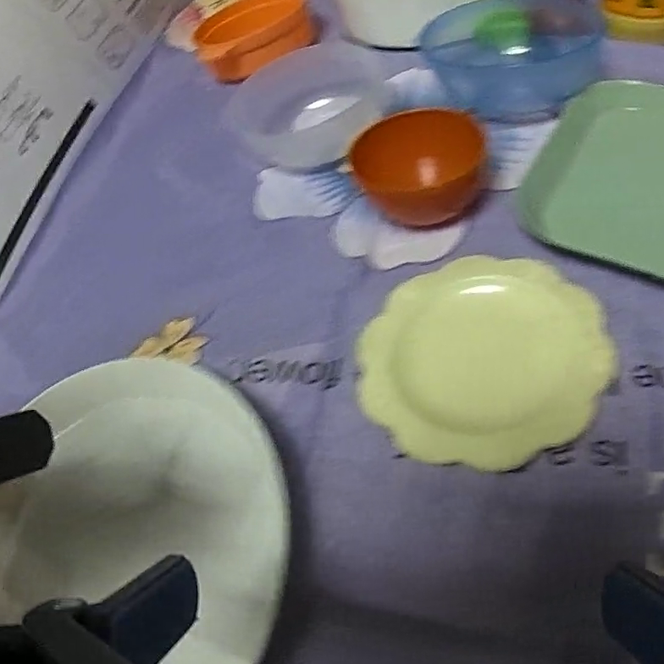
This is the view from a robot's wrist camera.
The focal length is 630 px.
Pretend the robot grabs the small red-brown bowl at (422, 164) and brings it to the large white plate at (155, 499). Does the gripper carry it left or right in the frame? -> Left
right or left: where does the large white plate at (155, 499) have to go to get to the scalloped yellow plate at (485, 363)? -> Right
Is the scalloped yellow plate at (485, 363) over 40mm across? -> Yes
